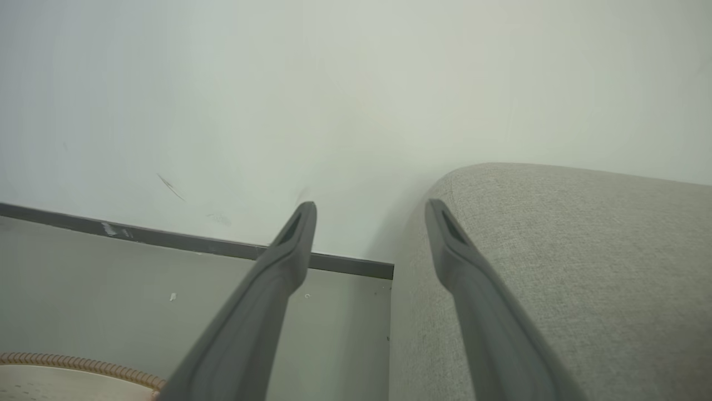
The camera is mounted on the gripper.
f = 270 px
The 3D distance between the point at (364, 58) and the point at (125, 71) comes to 34.0cm.
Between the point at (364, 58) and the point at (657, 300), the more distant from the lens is the point at (364, 58).
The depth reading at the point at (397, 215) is 46.5cm.
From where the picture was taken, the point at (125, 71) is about 37.4cm away.
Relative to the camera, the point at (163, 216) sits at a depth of 55.2cm.
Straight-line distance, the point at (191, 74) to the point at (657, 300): 50.9cm.
